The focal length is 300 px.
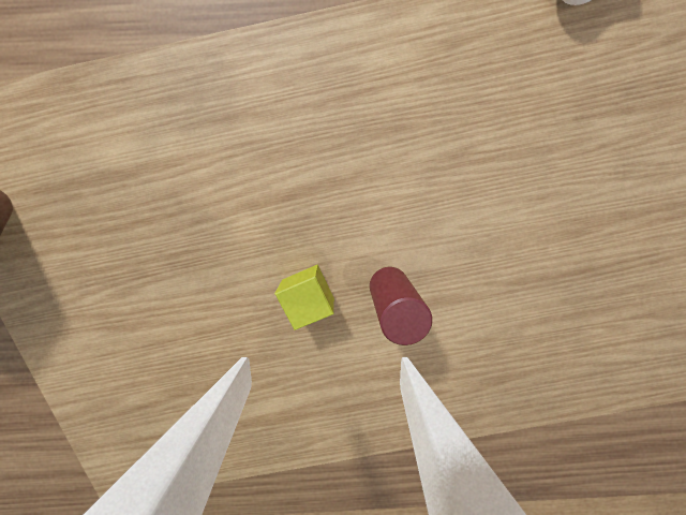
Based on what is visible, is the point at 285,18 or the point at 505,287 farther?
the point at 505,287

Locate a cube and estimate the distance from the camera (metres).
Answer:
(306, 297), 0.214 metres

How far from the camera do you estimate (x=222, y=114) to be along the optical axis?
0.691 ft

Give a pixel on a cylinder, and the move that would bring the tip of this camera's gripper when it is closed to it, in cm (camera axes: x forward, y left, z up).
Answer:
[399,307], offset (3.6, -4.2, 2.4)

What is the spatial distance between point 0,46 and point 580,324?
48.0cm

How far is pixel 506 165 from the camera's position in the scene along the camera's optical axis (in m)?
0.224

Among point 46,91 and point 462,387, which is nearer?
point 46,91

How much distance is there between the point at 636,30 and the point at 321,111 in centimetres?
22.0

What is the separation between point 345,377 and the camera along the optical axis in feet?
0.881

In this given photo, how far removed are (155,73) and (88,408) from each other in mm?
290

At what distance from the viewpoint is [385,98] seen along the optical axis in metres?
0.210

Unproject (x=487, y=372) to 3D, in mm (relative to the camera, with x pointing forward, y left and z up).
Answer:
(270, -131, -104)

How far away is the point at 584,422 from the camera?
28.8 centimetres

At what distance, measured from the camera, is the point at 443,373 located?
0.270m

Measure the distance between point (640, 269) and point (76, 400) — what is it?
50.1cm

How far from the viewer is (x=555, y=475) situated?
0.305 m

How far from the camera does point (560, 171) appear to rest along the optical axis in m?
0.225

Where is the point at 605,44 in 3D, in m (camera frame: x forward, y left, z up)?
(0.204, -0.179, 0.145)

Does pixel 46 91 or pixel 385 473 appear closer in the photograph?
pixel 46 91
